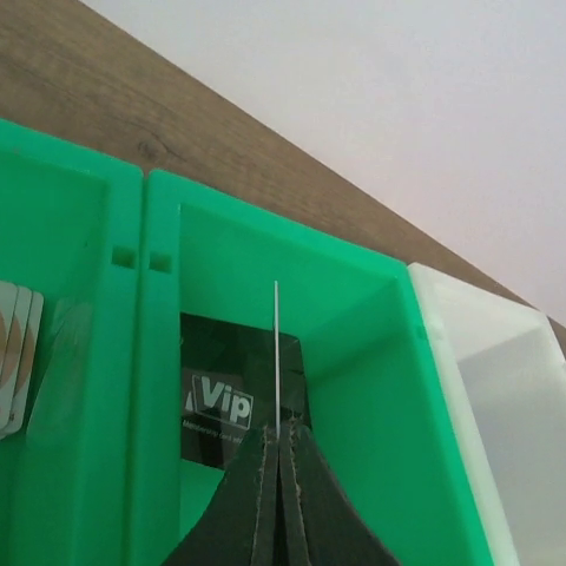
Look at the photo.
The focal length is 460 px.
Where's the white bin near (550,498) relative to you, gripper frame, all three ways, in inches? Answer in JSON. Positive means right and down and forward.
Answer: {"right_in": 5.6, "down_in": 5.1, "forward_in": 3.9}
